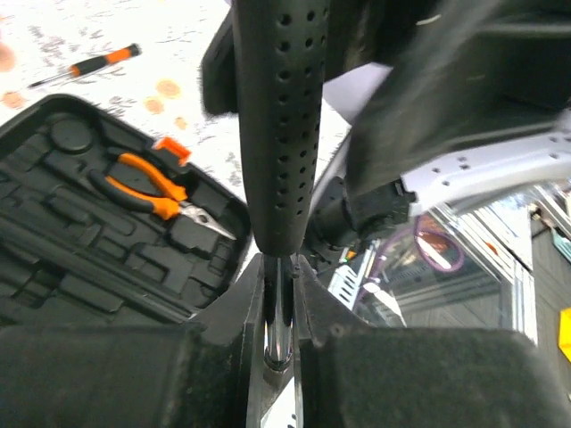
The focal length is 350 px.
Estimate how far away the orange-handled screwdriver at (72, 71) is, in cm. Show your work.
Actual size ≈ 13.9 cm
Endpoints: (28, 86), (139, 49)
Size in the image = sqrt((139 - 28)^2 + (86 - 49)^2) = 117 px
Depth = focal length * actual size / size in the image = 350 * 13.9 / 117 = 41.6 cm
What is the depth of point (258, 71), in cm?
6.5
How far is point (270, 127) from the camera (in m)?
0.07
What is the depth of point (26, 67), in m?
0.37
